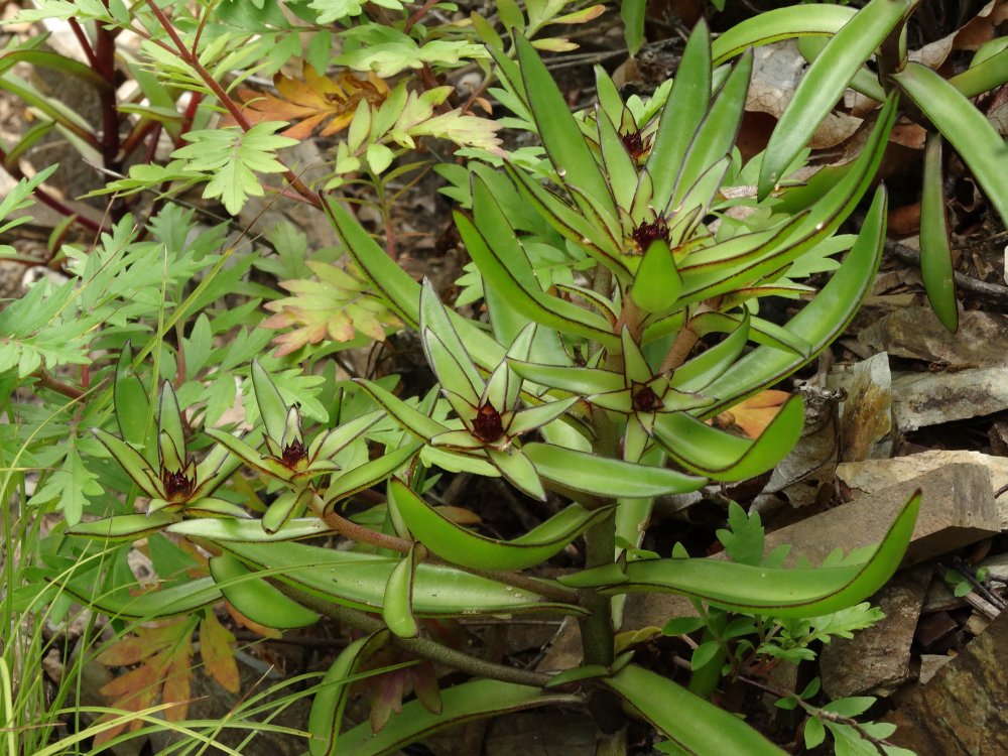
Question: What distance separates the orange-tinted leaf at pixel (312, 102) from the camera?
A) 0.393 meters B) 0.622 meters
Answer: B

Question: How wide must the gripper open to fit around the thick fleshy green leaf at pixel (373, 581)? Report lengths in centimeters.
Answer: 1.6 centimeters

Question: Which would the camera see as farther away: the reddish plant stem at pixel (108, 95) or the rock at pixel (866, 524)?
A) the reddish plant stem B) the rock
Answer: A

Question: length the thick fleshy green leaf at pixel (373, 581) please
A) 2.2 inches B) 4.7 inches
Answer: B

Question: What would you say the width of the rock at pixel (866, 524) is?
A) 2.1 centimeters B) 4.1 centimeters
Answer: B

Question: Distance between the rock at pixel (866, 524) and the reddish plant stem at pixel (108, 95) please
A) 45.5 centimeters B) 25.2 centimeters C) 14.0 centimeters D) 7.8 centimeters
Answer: A

